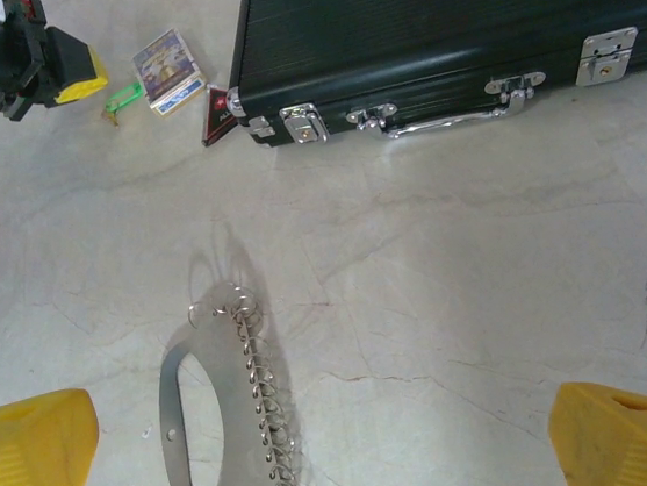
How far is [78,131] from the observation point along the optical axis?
0.488m

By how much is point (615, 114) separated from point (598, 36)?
6.1 centimetres

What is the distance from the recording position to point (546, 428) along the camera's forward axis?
247 millimetres

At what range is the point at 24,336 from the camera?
1.312 feet

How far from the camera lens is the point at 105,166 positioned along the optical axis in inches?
17.75

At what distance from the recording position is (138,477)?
313 millimetres

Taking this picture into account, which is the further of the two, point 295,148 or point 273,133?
point 295,148

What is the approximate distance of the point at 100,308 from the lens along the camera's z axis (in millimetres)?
382

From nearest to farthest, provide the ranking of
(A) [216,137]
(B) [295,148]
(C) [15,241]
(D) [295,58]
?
(D) [295,58], (B) [295,148], (A) [216,137], (C) [15,241]

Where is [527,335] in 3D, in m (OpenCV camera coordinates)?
(0.119, 0.054, 0.268)

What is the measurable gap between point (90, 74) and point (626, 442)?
0.495 m

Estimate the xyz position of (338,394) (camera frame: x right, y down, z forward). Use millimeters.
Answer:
(10, 96, 291)

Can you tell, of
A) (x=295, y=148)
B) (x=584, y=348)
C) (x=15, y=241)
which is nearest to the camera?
(x=584, y=348)

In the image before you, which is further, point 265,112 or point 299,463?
point 265,112

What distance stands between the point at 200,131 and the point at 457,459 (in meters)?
0.338

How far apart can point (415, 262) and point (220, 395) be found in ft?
0.532

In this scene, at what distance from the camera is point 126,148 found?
1.476ft

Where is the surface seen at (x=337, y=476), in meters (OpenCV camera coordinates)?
(0.008, 0.139, 0.272)

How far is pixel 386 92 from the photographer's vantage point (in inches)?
12.10

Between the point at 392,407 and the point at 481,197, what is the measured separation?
0.149 metres

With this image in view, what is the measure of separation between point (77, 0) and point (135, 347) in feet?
1.687

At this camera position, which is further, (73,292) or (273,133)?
(73,292)

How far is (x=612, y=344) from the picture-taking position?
0.827 feet
